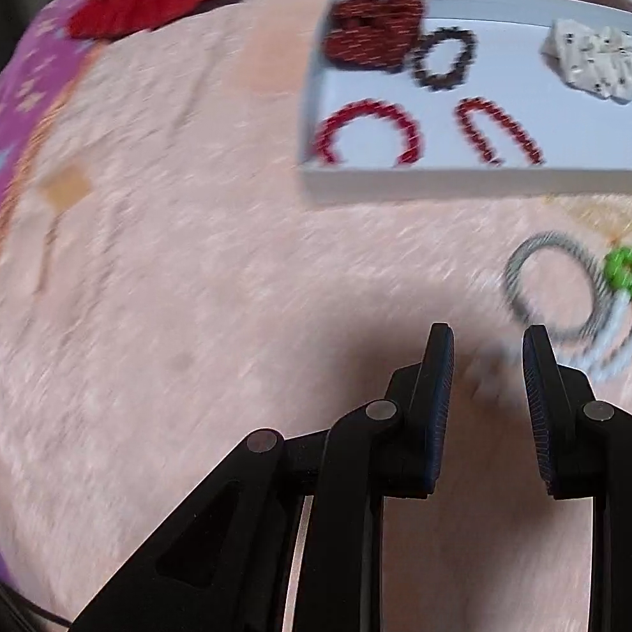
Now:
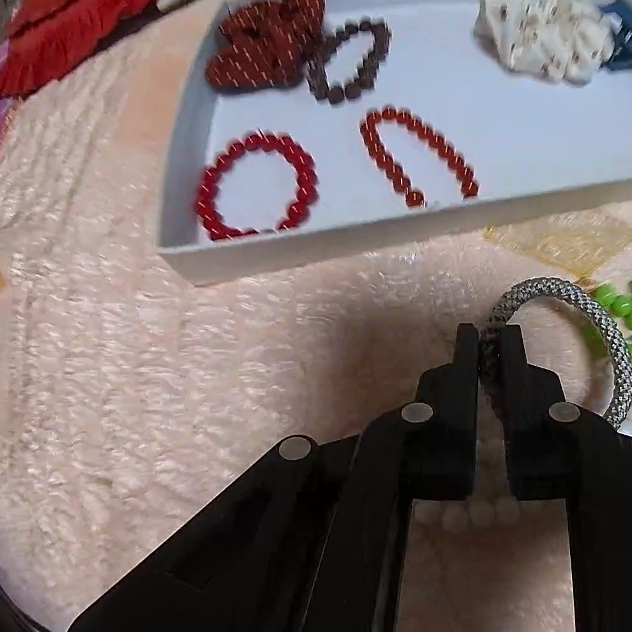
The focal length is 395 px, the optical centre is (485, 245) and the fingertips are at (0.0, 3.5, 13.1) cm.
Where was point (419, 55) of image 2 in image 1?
[500, 63]
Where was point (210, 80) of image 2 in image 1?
[326, 53]
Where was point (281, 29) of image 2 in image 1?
[391, 24]
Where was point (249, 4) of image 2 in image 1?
out of view
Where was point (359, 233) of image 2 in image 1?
[460, 176]
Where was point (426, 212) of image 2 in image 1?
[513, 170]
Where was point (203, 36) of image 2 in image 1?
[320, 16]
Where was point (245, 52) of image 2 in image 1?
[357, 37]
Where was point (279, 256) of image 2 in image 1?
[395, 185]
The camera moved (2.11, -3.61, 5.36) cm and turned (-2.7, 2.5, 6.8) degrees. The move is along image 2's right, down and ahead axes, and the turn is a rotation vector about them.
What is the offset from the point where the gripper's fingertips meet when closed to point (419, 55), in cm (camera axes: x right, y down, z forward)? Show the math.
Same point in image 1: (500, 63)
Lens distortion: too large to triangulate
Depth ≈ 22.1 cm
Right of the camera ≈ -4.1 cm
Down from the camera ≈ -11.7 cm
From the fingertips = (right, down, depth) - fingertips = (-4.1, -11.7, 22.1) - (0.0, 3.5, 13.1) = (-4.1, -15.2, 9.0) cm
Between the fingers? no
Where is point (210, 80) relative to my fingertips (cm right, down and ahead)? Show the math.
Same point in image 1: (326, 53)
Lens distortion: too large to triangulate
Depth ≈ 17.1 cm
Right of the camera ≈ -15.8 cm
Down from the camera ≈ -9.5 cm
From the fingertips = (right, down, depth) - fingertips = (-15.8, -9.5, 17.1) - (0.0, 3.5, 13.1) = (-15.8, -13.0, 4.0) cm
Between the fingers? no
